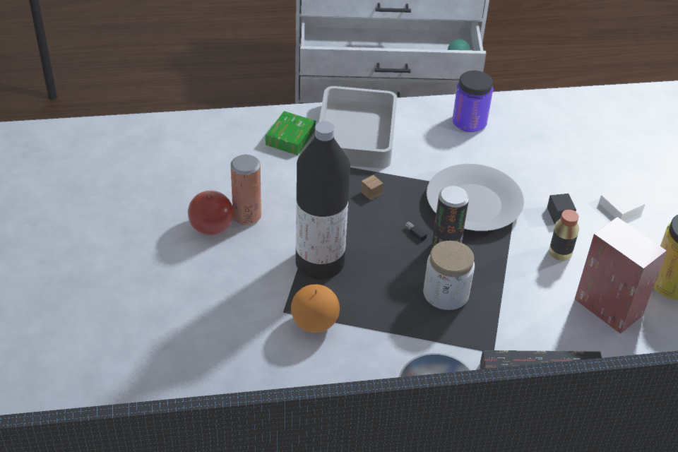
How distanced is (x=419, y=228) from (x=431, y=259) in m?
0.178

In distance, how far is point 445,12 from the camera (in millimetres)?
3053

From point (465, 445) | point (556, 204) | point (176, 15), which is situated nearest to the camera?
point (465, 445)

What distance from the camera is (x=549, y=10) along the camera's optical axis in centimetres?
390.8

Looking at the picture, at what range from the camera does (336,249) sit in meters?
1.823

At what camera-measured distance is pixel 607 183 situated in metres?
2.071

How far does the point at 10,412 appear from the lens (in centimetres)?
164.5

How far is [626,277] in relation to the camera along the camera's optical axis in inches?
67.92

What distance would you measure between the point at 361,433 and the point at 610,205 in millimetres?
833

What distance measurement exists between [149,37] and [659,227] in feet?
7.284

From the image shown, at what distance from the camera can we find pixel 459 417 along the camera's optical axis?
1.407m

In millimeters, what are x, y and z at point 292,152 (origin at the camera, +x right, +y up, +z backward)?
(-93, 146, -2096)

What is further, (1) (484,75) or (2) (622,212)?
(1) (484,75)

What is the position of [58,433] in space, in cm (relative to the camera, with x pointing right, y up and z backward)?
(-34.5, -25.6, -130.4)

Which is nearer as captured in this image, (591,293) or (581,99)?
(591,293)

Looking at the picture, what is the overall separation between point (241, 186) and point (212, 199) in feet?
0.189

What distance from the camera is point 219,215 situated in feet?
6.181
